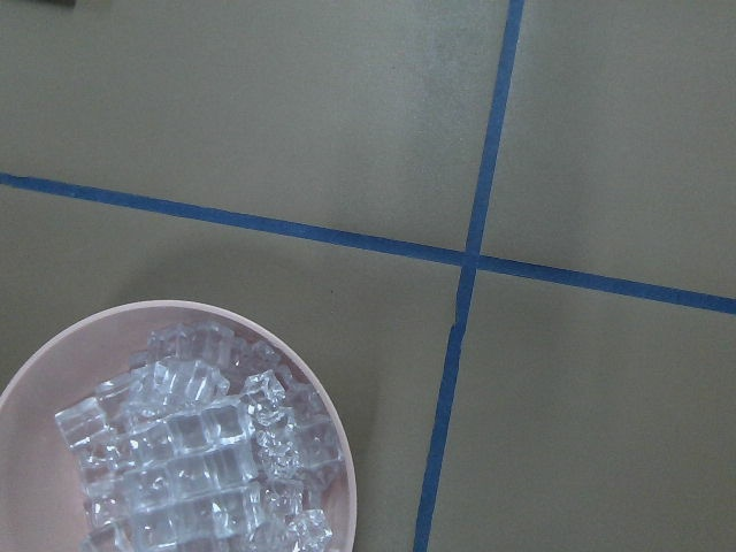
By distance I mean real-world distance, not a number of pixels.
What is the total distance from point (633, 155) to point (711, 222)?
6.7 centimetres

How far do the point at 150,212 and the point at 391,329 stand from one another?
0.633ft

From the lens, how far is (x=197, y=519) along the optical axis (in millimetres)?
303

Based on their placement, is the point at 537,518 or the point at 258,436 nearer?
the point at 258,436

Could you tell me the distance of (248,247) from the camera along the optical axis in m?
0.376

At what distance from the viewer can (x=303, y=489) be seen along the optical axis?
1.015ft

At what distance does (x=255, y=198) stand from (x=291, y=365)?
5.18 inches

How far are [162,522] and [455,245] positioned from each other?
0.816 ft

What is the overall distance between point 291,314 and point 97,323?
0.126 m

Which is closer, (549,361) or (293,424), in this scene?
(293,424)

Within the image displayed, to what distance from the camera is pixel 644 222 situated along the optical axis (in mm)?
356

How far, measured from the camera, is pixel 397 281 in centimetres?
36.6

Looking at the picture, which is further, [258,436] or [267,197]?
[267,197]

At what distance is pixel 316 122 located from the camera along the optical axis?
379 mm

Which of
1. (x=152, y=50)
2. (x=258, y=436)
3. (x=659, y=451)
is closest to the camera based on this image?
(x=258, y=436)

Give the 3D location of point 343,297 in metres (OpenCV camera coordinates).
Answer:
(-0.018, 0.016, 0.368)

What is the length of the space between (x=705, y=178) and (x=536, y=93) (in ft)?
0.414

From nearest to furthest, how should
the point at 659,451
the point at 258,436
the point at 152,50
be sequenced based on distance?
1. the point at 258,436
2. the point at 659,451
3. the point at 152,50

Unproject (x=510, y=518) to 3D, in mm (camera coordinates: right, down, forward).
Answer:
(92, 160, 348)

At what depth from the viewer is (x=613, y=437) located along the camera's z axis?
34.7cm

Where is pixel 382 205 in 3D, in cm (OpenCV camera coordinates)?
(0.9, -4.8, 37.1)

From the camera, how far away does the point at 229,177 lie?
0.381 meters

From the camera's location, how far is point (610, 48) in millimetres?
368
